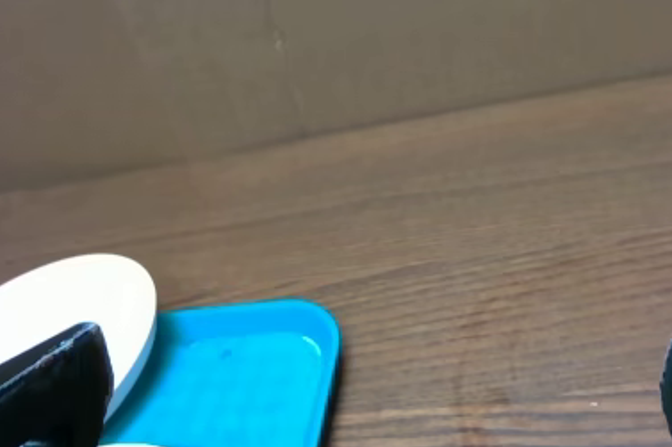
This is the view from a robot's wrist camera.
Depth aside, aligning with the turquoise tray at (229, 398) needs a move of 3.5 inches left and 7.9 inches down.
In the gripper's forward direction, the gap from the tips to the turquoise tray at (229, 398) measures 6.7 inches.
